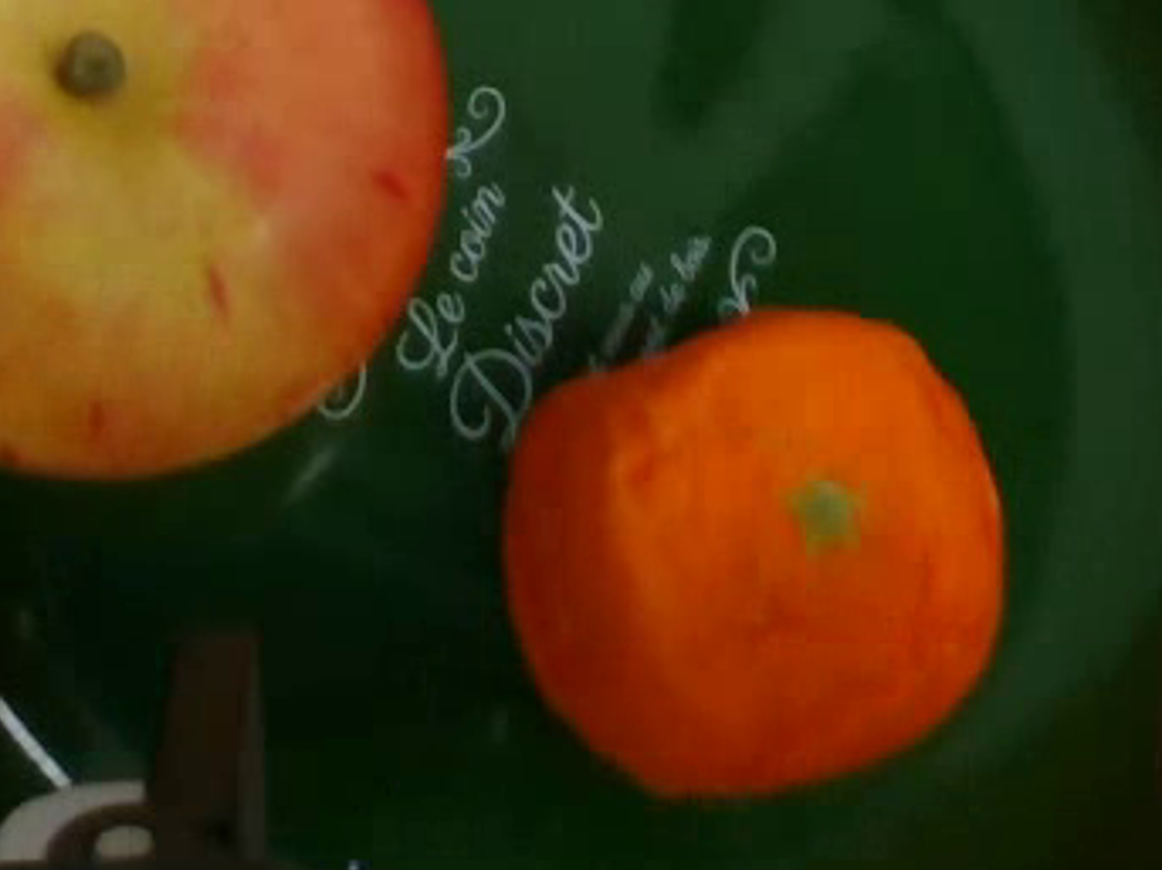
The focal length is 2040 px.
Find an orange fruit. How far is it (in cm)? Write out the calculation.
Pixel: (753, 529)
Edges: (521, 645), (989, 474)
Apparent size = √((989 - 521)² + (645 - 474)²) = 498 px
Real size ≈ 6.2 cm
Depth = focal length × real size / apparent size = 2040 × 6.2 / 498 = 25.4 cm
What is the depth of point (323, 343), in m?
0.23
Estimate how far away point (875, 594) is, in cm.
23.5
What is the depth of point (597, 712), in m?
0.25
